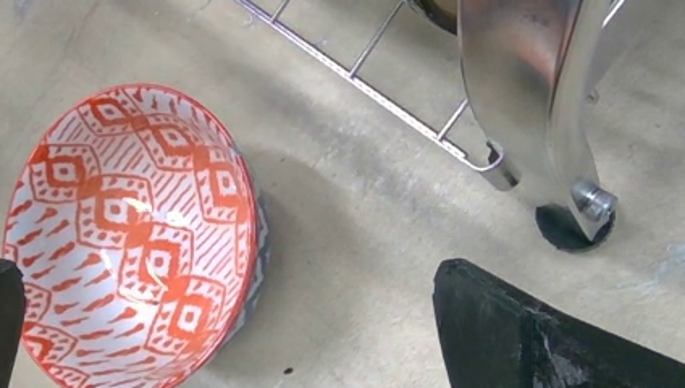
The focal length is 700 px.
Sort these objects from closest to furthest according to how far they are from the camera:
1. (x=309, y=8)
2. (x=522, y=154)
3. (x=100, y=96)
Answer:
(x=522, y=154)
(x=100, y=96)
(x=309, y=8)

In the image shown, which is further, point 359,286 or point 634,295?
point 359,286

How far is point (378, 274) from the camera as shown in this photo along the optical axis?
26.8 cm

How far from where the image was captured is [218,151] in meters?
0.273

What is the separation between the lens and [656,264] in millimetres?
235

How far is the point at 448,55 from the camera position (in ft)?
0.892

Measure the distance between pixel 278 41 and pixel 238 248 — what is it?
9.1 centimetres

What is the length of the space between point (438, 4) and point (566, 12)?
0.083 m

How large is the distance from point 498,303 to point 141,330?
0.201m

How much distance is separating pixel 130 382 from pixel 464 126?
15.4 centimetres

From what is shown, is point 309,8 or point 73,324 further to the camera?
point 309,8

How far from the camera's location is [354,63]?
28.6cm

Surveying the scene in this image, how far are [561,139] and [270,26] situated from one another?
0.195 m

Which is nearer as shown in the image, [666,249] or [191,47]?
[666,249]

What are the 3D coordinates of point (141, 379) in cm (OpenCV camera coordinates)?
(-7.4, 6.8, 25.0)

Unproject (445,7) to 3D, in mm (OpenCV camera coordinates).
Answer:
(24, -46, 179)

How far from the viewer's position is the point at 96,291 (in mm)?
290

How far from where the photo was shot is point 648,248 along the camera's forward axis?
0.776 ft

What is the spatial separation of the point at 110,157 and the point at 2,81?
128mm

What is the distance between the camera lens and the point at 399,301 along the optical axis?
0.863ft

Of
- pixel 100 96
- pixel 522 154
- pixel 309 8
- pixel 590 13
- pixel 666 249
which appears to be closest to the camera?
pixel 590 13

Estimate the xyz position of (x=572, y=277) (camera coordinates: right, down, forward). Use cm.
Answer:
(7.4, 2.7, 24.3)

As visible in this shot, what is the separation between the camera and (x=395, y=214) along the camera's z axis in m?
0.269
